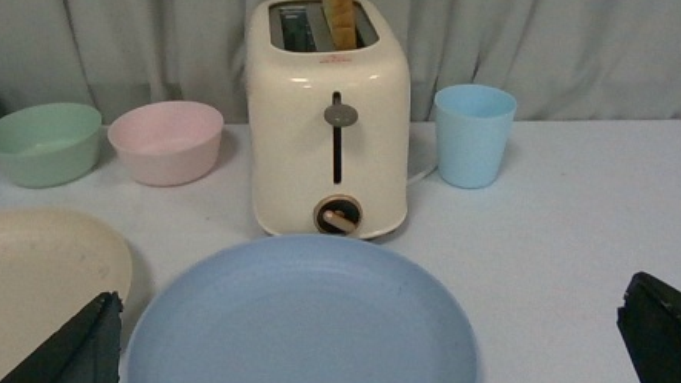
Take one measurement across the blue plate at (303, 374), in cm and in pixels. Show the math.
Real size ≈ 21.8 cm
Edge pixels: (128, 374), (477, 374)
Size in the image = 477 − 128 = 349 px
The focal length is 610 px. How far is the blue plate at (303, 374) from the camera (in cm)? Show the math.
Distance = focal length × real size / size in the image = 610 × 21.8 / 349 = 38.1 cm
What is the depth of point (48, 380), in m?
0.077
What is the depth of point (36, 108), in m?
0.675
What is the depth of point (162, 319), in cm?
42.7
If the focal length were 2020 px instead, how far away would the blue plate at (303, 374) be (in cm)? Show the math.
Distance = focal length × real size / size in the image = 2020 × 21.8 / 349 = 126.2 cm
